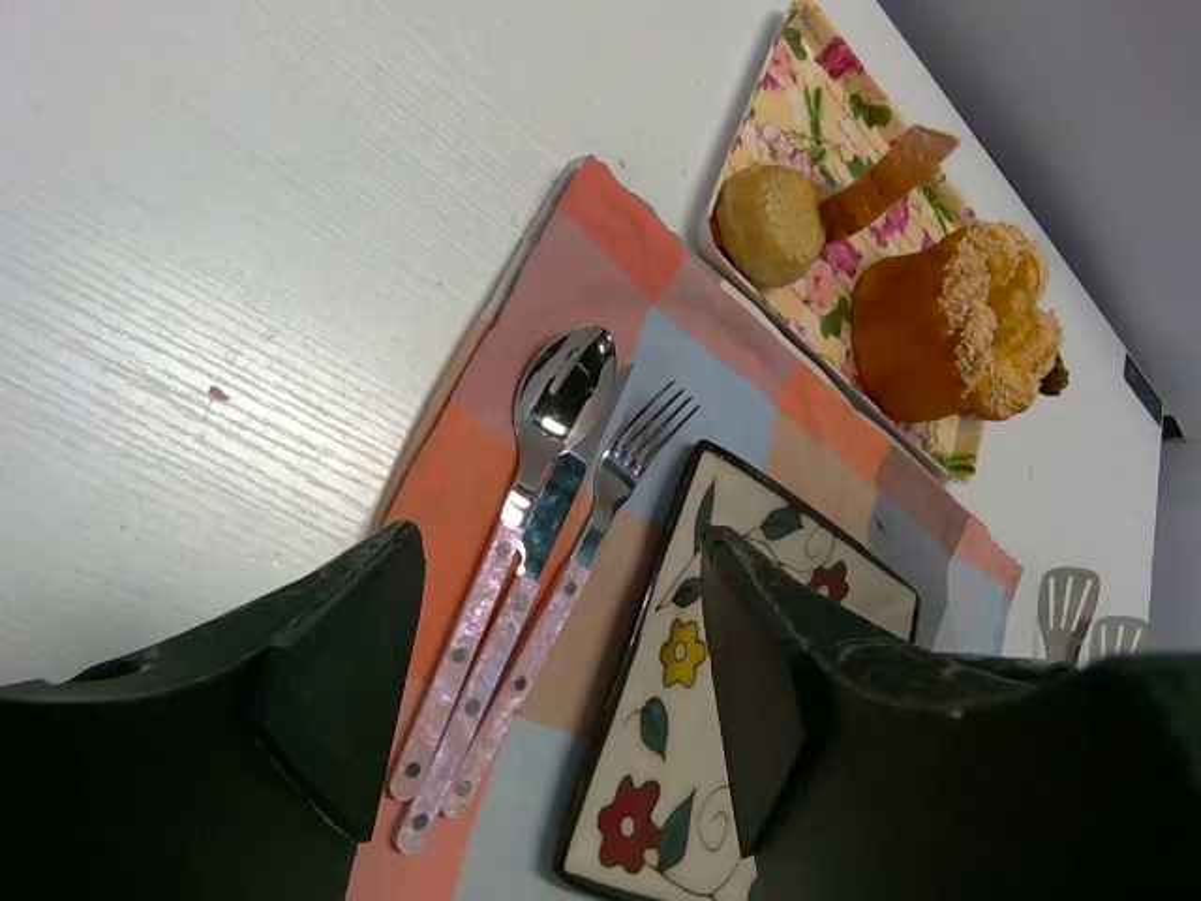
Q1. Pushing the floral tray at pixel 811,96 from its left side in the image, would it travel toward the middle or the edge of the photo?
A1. the edge

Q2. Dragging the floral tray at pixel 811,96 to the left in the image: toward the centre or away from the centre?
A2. toward the centre

